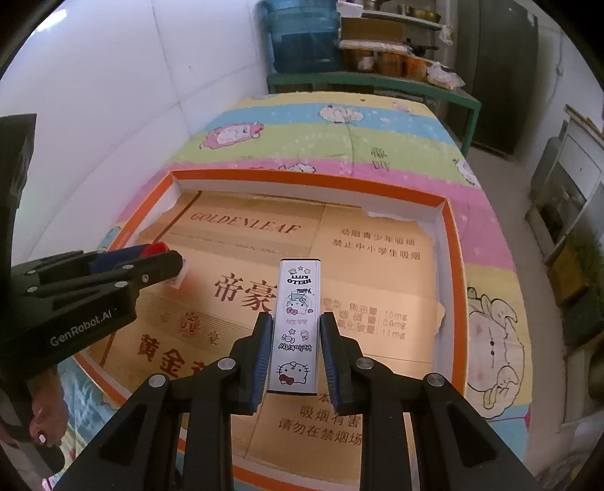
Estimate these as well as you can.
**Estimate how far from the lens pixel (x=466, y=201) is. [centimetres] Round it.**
21 cm

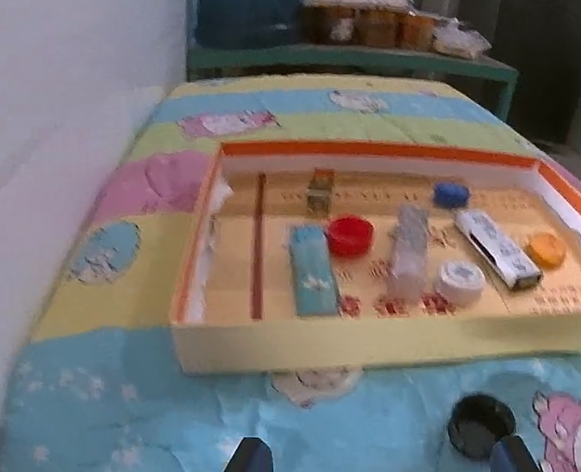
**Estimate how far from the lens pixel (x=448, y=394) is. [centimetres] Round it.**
20 cm

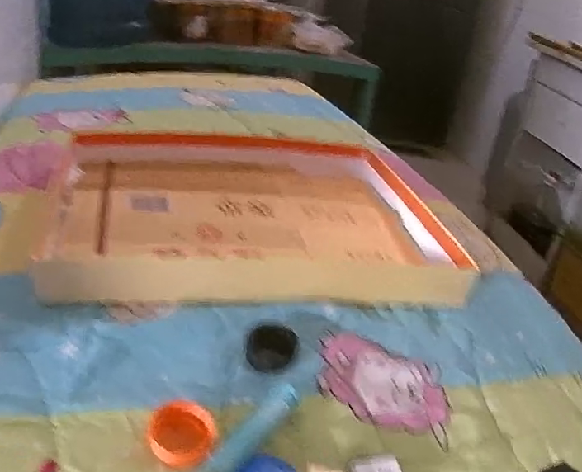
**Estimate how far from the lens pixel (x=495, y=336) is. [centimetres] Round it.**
34 cm

